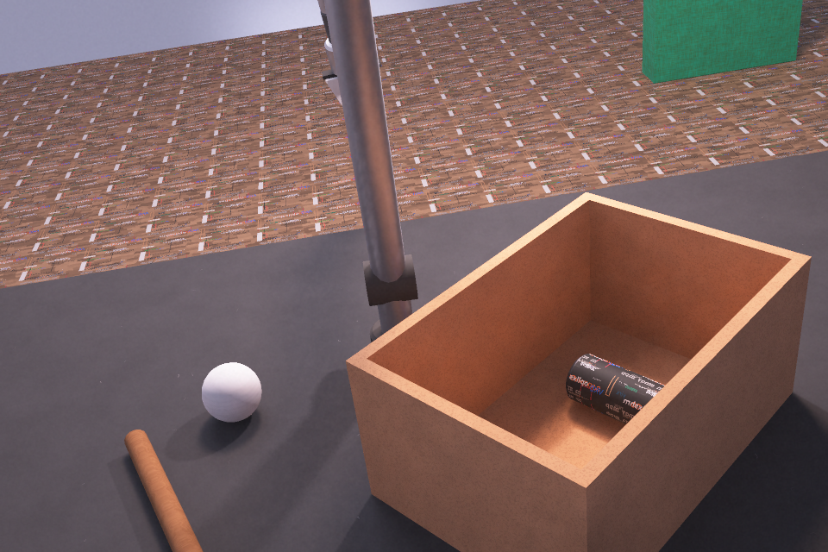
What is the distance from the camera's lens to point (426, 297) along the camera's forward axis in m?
1.203

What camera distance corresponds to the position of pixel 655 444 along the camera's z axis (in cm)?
73.4

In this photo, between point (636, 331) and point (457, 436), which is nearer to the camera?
point (457, 436)

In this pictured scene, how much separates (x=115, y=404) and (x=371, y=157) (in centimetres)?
45.4

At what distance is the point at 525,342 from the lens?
40.12 inches

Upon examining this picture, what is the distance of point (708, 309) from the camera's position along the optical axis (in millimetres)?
980

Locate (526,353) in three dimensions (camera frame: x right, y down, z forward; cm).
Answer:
(12.7, 8.7, 102.7)

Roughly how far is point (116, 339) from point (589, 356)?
62.6cm

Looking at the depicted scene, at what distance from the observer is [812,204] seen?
1.290 metres

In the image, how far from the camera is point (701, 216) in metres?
1.299

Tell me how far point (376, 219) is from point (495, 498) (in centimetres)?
33.8

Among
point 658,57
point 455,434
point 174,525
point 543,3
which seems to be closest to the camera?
point 455,434

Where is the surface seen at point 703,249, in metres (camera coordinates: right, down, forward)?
(0.302, -0.027, 0.948)

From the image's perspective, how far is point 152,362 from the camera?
3.775 feet

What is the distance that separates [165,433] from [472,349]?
0.368 meters

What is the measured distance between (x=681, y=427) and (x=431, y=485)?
0.739ft

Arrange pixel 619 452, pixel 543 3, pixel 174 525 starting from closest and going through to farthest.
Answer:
pixel 619 452
pixel 174 525
pixel 543 3

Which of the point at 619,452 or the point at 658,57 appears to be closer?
the point at 619,452

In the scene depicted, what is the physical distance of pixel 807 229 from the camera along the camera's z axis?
123.6cm

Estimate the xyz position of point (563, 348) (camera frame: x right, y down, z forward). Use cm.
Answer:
(17.7, 8.5, 107.5)

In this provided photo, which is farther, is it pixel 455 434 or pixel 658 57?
pixel 658 57

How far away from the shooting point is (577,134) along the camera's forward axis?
3.509 m

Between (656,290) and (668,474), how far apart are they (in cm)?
29.3
